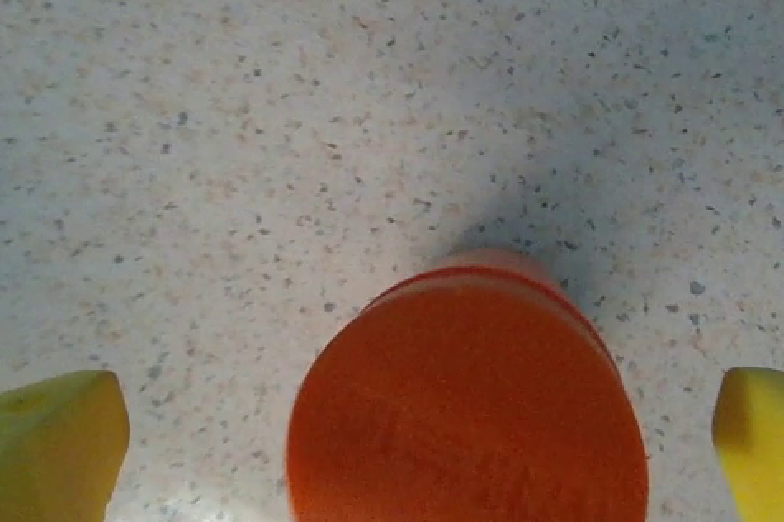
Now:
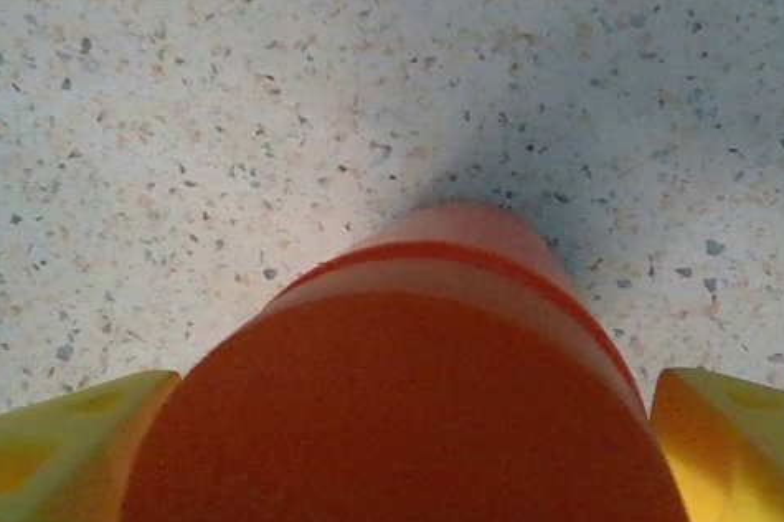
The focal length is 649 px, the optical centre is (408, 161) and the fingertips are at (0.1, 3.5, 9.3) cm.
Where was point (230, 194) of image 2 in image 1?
[297, 240]
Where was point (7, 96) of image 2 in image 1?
[116, 158]
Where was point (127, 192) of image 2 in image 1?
[212, 237]
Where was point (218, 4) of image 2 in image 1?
[292, 86]
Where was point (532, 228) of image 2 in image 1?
[547, 270]
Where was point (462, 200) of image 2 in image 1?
[489, 247]
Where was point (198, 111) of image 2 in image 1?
[273, 172]
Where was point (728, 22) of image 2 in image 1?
[703, 105]
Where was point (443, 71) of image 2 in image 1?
[473, 142]
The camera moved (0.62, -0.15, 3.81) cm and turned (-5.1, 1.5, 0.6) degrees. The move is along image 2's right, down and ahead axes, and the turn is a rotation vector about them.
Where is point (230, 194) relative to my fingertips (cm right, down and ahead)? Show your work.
Same point in image 1: (297, 240)
Lens distortion: small
With the camera's turn undone = (297, 240) rotated by (5.1, -1.5, -0.6) degrees = (281, 183)
Disparity in x = 281 − 230 = 51 px
Pixels from centre = 281 − 408 = -127 px
Depth = (focal length × move right − pixels from centre × move ahead) ÷ disparity = (649 × 0.62 − (-127) × 3.81) ÷ 51 = (402.38 − (-483.87)) ÷ 51 = 886.25 ÷ 51 = 17.4 cm
Right of the camera = (x − centre x) × depth ÷ focal length = (230 − 408) × 17.4 ÷ 649 = -4.8 cm
Down from the camera = (y − centre y) × depth ÷ focal length = (194 − 161) × 17.4 ÷ 649 = 0.9 cm
From the fingertips = (right, down, depth) − fingertips = (-4.8, 0.9, 17.4) − (0.1, 3.5, 9.3) = (-4.9, -2.6, 8.1) cm
Would the fingertips close on that exact spot? no
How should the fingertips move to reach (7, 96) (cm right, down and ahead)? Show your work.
Same point in image 1: (116, 158)
Lens distortion: small
With the camera's turn undone = (116, 158) rotated by (5.1, -1.5, -0.6) degrees = (94, 103)
Disparity in x = 94 − 7 = 87 px
Pixels from centre = 94 − 408 = -314 px
Depth = (focal length × move right − pixels from centre × move ahead) ÷ disparity = (649 × 0.62 − (-314) × 3.81) ÷ 87 = (402.38 − (-1196.34)) ÷ 87 = 1598.72 ÷ 87 = 18.4 cm
Right of the camera = (x − centre x) × depth ÷ focal length = (7 − 408) × 18.4 ÷ 649 = -11.4 cm
Down from the camera = (y − centre y) × depth ÷ focal length = (96 − 161) × 18.4 ÷ 649 = -1.8 cm
From the fingertips = (right, down, depth) − fingertips = (-11.4, -1.8, 18.4) − (0.1, 3.5, 9.3) = (-11.5, -5.3, 9.1) cm
Would the fingertips close on that exact spot? no
